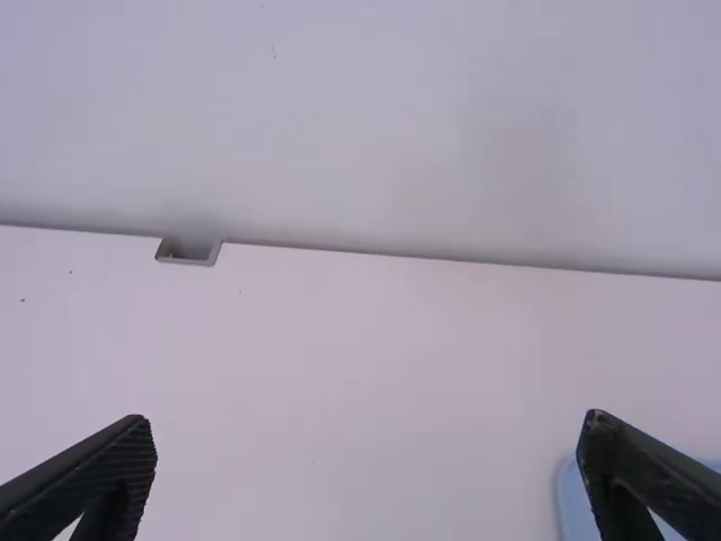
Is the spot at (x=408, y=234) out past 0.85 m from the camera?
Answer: No.
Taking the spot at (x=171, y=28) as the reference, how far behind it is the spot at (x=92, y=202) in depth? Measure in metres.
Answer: Roughly 0.161 m.
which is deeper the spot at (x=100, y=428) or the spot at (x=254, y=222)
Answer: The spot at (x=254, y=222).
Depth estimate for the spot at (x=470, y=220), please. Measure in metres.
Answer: Roughly 0.436 m.
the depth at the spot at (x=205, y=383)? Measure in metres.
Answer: Roughly 0.380 m.
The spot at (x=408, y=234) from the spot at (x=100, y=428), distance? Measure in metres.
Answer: Roughly 0.327 m.
